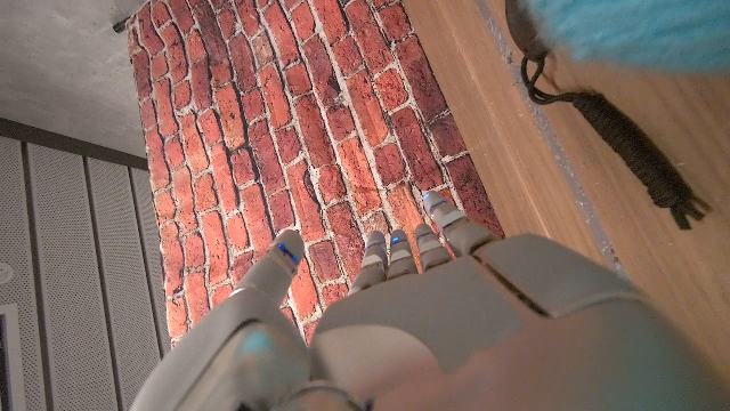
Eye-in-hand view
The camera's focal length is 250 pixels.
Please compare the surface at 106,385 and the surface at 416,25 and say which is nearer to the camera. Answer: The surface at 416,25, by the look of it.
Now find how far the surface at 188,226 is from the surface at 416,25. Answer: roughly 28.6 inches
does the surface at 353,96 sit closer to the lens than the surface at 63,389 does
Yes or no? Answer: Yes.
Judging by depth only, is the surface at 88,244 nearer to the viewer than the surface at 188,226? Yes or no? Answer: No.
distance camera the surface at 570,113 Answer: Maybe 8.3 inches.
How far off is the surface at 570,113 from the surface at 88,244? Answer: approx 66.0 inches
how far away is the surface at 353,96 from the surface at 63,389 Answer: roughly 54.1 inches
